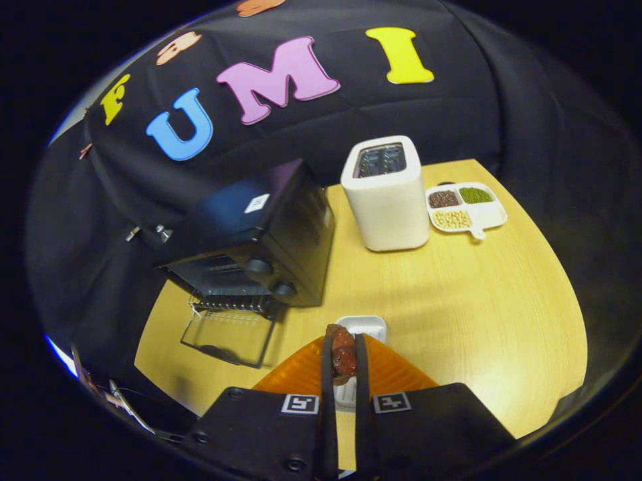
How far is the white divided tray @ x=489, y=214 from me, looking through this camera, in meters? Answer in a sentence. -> The distance between the lens and the white divided tray @ x=489, y=214 is 0.318 meters.
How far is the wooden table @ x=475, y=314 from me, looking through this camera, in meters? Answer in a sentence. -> The distance between the lens and the wooden table @ x=475, y=314 is 0.229 meters.
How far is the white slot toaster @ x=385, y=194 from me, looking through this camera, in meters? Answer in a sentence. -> The distance between the lens and the white slot toaster @ x=385, y=194 is 0.290 meters.
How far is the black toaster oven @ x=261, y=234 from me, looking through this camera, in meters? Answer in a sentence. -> The distance between the lens and the black toaster oven @ x=261, y=234 is 0.248 meters.
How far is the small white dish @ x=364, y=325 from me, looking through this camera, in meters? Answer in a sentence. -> The distance between the lens and the small white dish @ x=364, y=325 is 0.274 meters.
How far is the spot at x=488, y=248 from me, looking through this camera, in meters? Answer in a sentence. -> The distance between the lens and the spot at x=488, y=248 is 0.287 meters.
